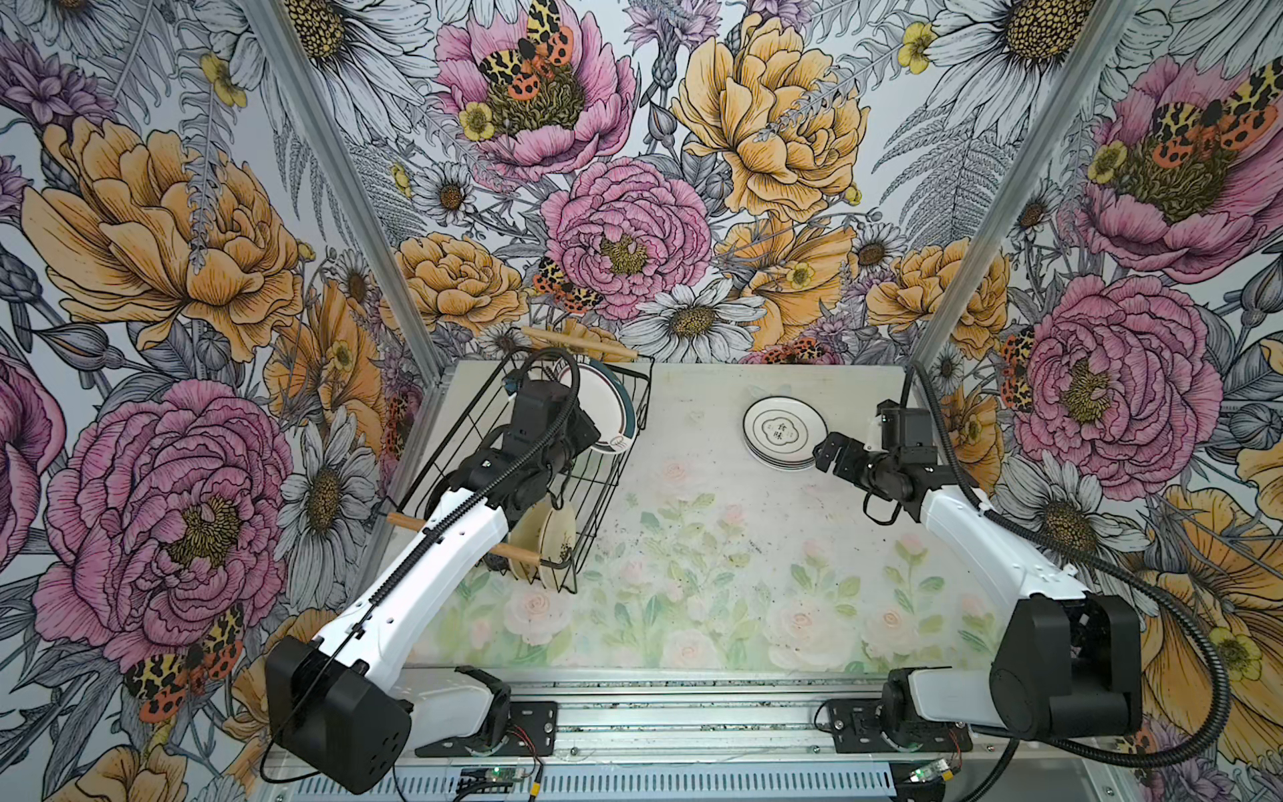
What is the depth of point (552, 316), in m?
1.163
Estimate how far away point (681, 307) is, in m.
1.144
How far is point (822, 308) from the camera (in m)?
1.148
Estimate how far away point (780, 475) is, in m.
1.052
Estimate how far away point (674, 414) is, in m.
1.152
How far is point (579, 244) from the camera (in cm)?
102.6
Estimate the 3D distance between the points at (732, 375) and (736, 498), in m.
0.349
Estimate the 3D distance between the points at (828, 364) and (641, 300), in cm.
51.3
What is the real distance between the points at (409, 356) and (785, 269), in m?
0.868
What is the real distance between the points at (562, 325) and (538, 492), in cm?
68.6
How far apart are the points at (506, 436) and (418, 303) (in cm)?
71.3
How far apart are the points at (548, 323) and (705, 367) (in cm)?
39.4
